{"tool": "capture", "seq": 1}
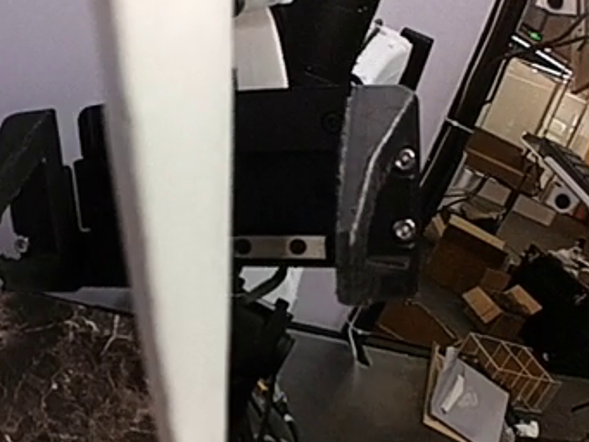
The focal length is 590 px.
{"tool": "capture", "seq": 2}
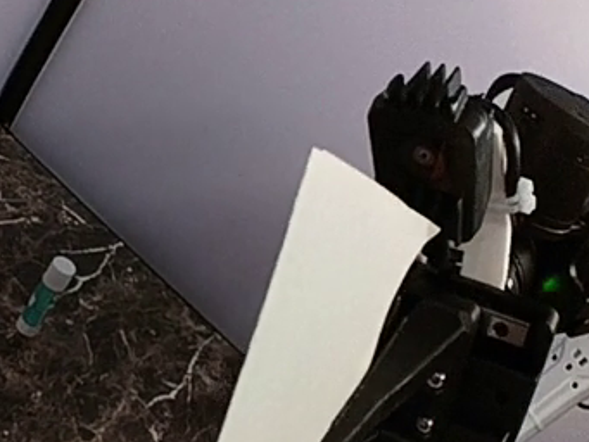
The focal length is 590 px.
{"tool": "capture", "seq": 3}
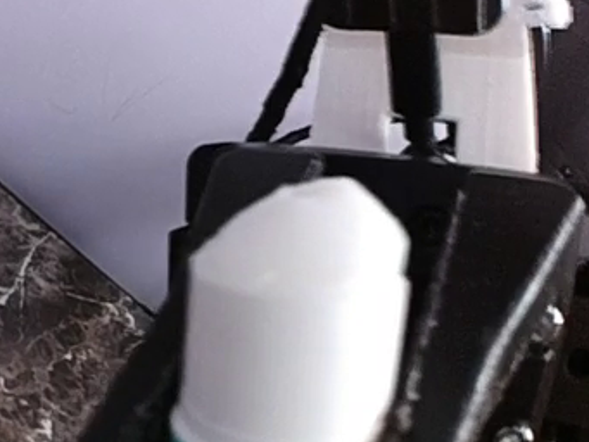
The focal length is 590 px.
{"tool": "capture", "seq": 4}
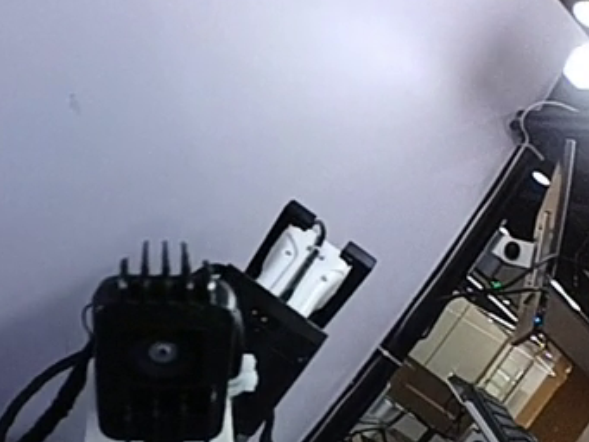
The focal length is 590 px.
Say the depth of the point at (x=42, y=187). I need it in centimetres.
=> roughly 65.1 centimeters
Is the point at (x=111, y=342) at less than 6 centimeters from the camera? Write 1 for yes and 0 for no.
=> 0
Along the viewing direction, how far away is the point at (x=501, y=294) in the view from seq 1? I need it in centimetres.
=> roughly 354.5 centimeters
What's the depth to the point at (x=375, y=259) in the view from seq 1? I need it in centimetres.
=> roughly 17.2 centimeters
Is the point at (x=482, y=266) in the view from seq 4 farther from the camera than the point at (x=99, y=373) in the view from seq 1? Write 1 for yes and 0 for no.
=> 1
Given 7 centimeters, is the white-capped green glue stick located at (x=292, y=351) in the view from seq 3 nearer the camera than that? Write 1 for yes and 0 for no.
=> 1
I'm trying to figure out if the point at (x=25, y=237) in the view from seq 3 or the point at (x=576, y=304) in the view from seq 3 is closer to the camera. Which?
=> the point at (x=576, y=304) in the view from seq 3
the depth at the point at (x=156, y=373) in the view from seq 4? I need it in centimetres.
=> roughly 15.3 centimeters
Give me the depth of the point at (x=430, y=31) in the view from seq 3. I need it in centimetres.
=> roughly 10.0 centimeters
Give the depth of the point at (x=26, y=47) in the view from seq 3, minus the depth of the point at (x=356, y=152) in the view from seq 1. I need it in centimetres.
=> 51.8 centimeters
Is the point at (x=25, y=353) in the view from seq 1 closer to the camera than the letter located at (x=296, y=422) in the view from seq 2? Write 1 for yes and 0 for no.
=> 0
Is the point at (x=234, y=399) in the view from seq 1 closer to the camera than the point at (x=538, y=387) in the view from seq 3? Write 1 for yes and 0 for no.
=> 0
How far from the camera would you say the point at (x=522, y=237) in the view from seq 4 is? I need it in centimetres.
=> roughly 79.6 centimeters
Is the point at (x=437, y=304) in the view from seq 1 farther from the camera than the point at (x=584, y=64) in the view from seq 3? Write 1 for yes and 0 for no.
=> 1
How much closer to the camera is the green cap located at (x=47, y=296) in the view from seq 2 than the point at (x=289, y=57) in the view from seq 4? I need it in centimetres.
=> 20.1 centimeters
